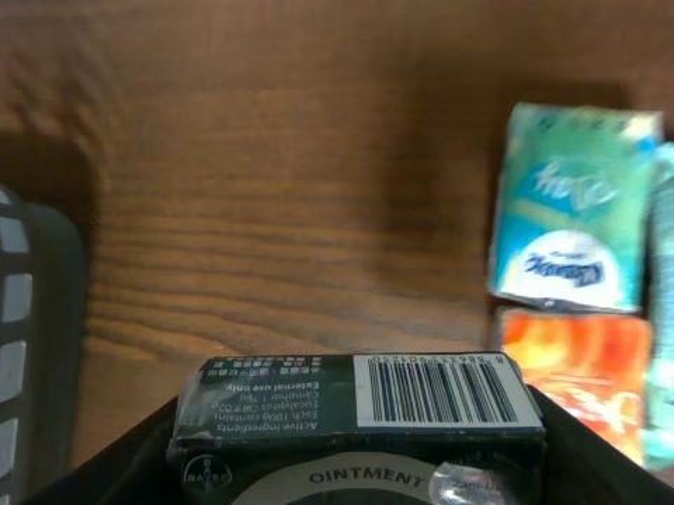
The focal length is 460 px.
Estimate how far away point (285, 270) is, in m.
0.225
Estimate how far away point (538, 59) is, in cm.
19.7
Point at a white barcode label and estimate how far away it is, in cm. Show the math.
Position in the image: (419, 390)
Edge pixels: (355, 390), (524, 390)
Size in pixels = 524 - 355 = 169 px
Actual size ≈ 2.7 cm
Distance = focal length * actual size / size in pixels = 460 * 2.7 / 169 = 7.3 cm
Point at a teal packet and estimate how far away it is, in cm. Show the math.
Position in the image: (577, 177)
Edge pixels: (560, 307), (587, 108)
Size in pixels = sqrt((587 - 560)^2 + (307 - 108)^2) = 201 px
Actual size ≈ 7.4 cm
Distance = focal length * actual size / size in pixels = 460 * 7.4 / 201 = 16.9 cm
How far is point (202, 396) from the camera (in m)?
0.072
